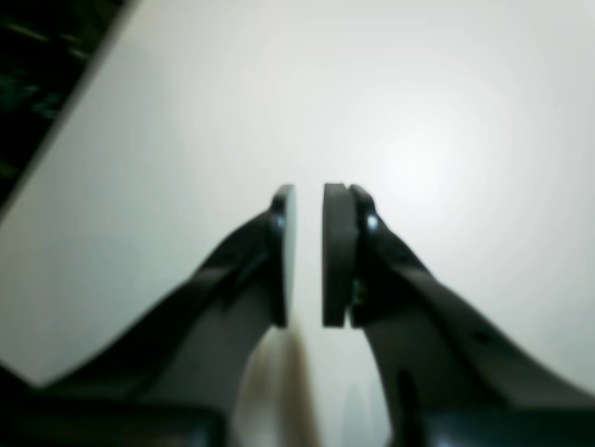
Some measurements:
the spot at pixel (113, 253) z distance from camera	24 centimeters
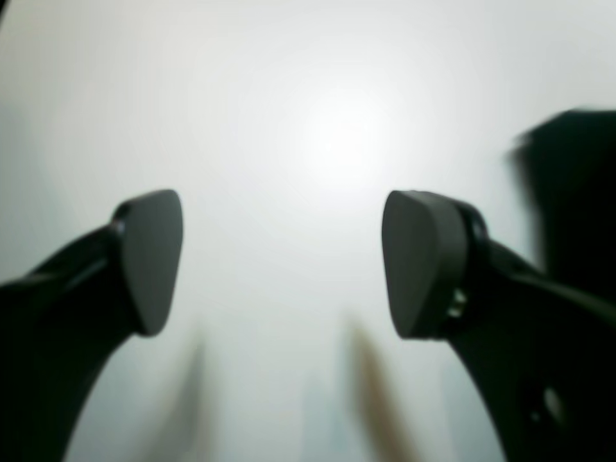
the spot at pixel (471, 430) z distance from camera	17 centimeters
